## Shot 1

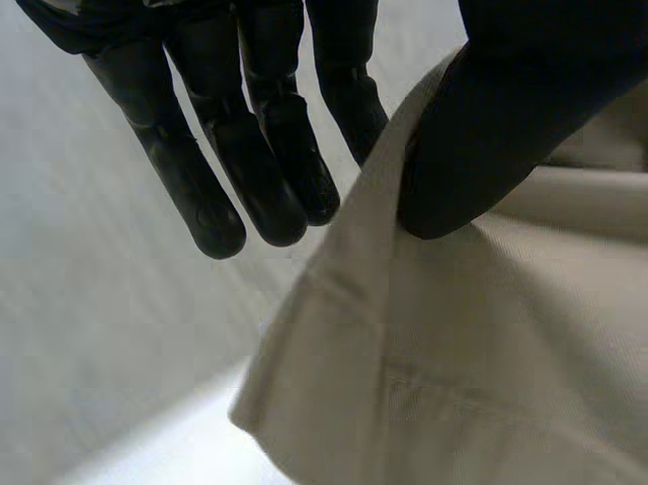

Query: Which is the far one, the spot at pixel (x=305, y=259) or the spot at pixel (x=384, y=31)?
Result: spot at pixel (x=384, y=31)
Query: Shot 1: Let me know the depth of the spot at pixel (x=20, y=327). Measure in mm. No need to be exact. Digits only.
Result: 445
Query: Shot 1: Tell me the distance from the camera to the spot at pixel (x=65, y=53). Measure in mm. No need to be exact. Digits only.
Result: 485
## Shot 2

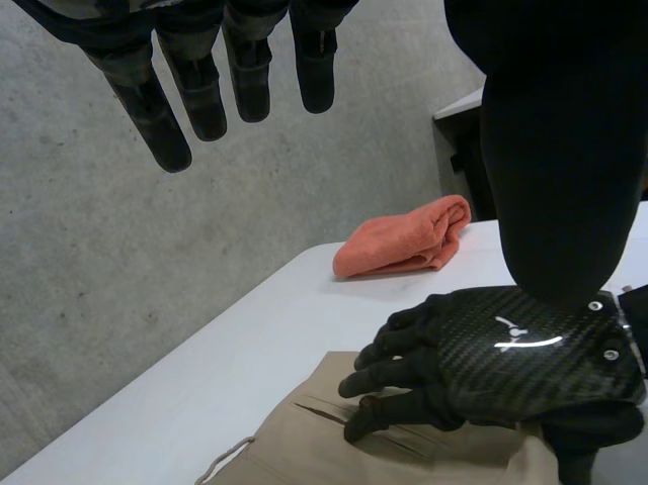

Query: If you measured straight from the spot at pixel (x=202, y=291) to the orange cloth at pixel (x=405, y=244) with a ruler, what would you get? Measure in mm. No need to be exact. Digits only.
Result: 415
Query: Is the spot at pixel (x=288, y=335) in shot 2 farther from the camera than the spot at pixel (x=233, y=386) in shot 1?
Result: Yes
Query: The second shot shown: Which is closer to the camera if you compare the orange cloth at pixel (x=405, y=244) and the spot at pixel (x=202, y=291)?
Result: orange cloth at pixel (x=405, y=244)
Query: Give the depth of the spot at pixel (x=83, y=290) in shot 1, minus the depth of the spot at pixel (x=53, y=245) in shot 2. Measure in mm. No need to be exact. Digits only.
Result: -122
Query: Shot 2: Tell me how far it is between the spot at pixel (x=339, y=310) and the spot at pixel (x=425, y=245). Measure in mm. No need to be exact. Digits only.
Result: 163
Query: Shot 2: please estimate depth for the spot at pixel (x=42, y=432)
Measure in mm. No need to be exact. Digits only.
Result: 566
